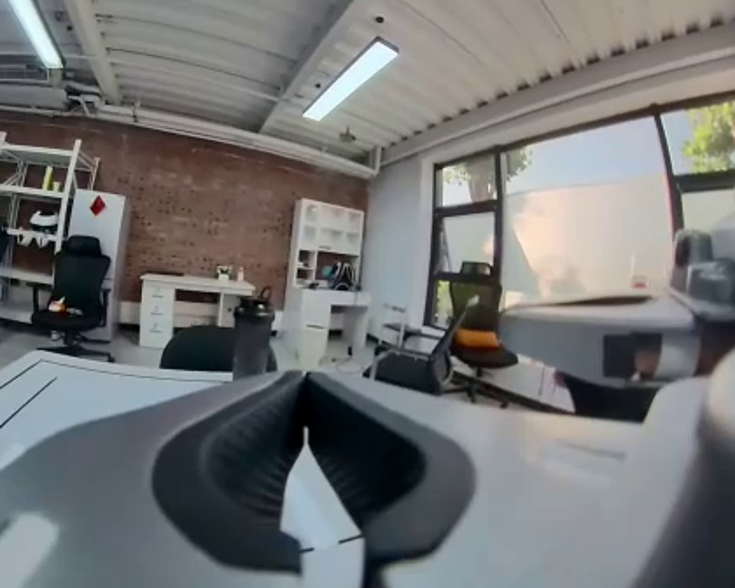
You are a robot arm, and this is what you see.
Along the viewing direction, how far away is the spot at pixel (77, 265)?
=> About 136.6 cm.
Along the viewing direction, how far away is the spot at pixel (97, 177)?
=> About 173.0 cm.
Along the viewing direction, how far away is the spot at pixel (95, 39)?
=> About 72.4 cm.
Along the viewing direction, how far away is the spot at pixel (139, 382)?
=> About 43.4 cm.
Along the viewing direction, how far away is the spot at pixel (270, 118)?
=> About 233.1 cm.
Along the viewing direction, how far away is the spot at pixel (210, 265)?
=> About 276.3 cm.
